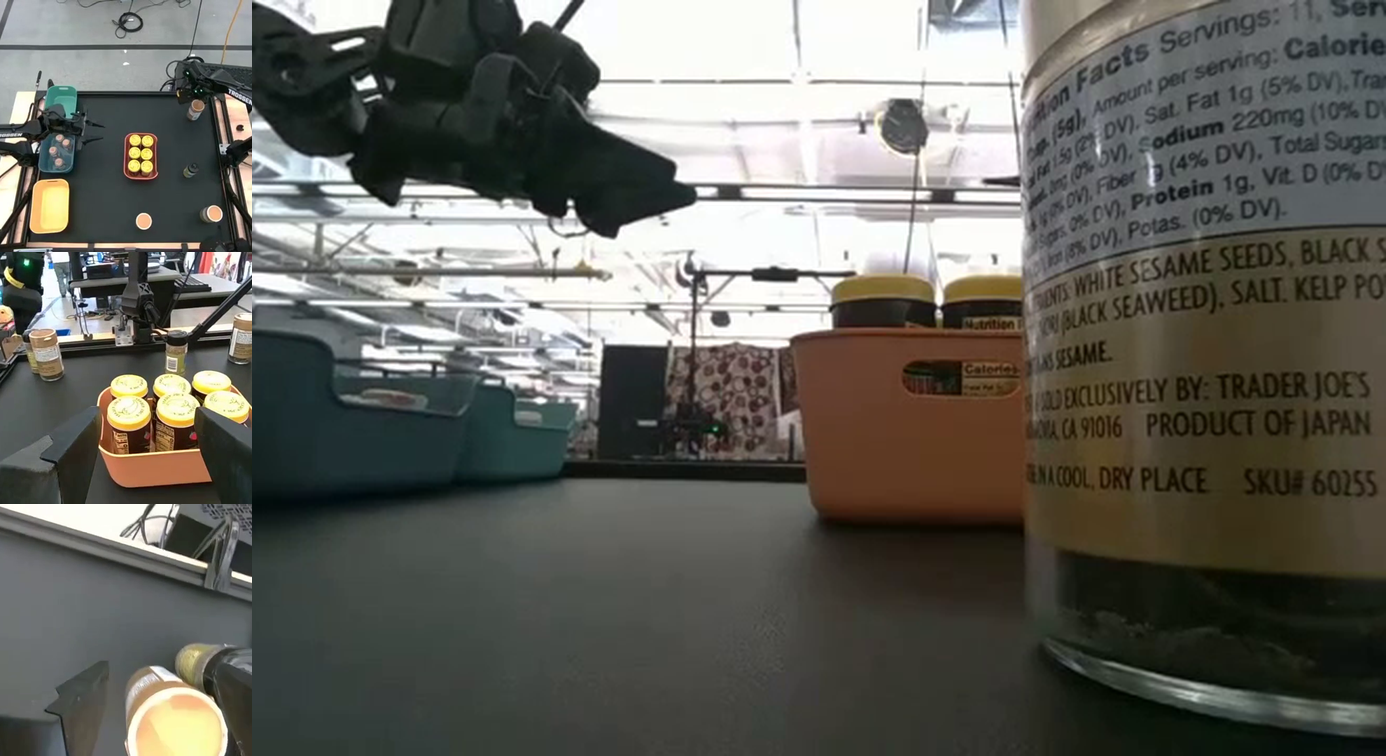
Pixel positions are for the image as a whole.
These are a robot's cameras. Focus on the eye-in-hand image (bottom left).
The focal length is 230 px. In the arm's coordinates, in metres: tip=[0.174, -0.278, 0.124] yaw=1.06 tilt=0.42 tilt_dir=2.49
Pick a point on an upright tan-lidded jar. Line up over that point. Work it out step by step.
Upright tan-lidded jar: at (174, 718)
Where the gripper would land: (146, 655)
Gap right in the image ~ 0.009 m
Gap up in the image ~ -0.030 m
Image right, in the arm's axes = (cos(yaw), sin(yaw)) = (cos(1.06), sin(1.06)) = (0.489, 0.872)
Image up, in the arm's axes = (-sin(yaw), cos(yaw)) = (-0.872, 0.489)
Move = gap right * image right + gap up * image up = 0.009 * (0.489, 0.872) + (-0.030) * (-0.872, 0.489) = (0.031, -0.007) m
New position = tip + move = (0.174, -0.278) + (0.031, -0.007) = (0.205, -0.285) m
Distance to move = sqrt(0.031**2 + (-0.007)**2) = 0.032 m
Lined up to begin with (within 0.02 m)? 0.032 >= 0.02, so no
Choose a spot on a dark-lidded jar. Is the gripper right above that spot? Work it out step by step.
Dark-lidded jar: at (209, 664)
Where the gripper would land: (146, 655)
Gap right in the image ~ 0.036 m
Gap up in the image ~ -0.001 m
Image right, in the arm's axes = (cos(yaw), sin(yaw)) = (cos(1.06), sin(1.06)) = (0.489, 0.872)
Image up, in the arm's axes = (-sin(yaw), cos(yaw)) = (-0.872, 0.489)
Move = gap right * image right + gap up * image up = 0.036 * (0.489, 0.872) + (-0.001) * (-0.872, 0.489) = (0.018, 0.031) m
New position = tip + move = (0.174, -0.278) + (0.018, 0.031) = (0.192, -0.247) m
Distance to move = sqrt(0.018**2 + 0.031**2) = 0.036 m
Lined up (within 0.02 m)? 0.036 >= 0.02, so no
